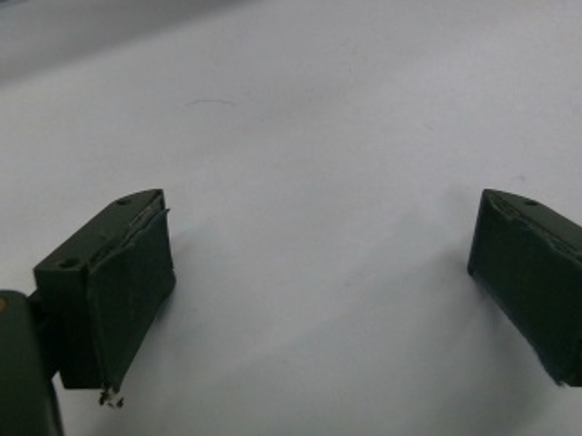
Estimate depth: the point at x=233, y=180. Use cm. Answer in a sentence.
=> The point at x=233, y=180 has a depth from the camera of 11.6 cm.
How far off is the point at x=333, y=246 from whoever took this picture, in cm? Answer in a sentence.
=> The range from the camera to the point at x=333, y=246 is 10.7 cm.
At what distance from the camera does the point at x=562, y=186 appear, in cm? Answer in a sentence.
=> The distance from the camera to the point at x=562, y=186 is 11.5 cm.
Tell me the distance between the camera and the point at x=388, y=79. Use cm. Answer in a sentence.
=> The photo places the point at x=388, y=79 at a depth of 13.4 cm.
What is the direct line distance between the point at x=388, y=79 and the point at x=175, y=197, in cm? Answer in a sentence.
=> A straight line from the point at x=388, y=79 to the point at x=175, y=197 would be 8.1 cm long.
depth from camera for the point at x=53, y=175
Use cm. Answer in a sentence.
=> The point at x=53, y=175 has a depth from the camera of 11.7 cm.
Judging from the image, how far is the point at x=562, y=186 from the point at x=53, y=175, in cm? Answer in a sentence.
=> The vector from the point at x=562, y=186 to the point at x=53, y=175 has a length of 15.1 cm.
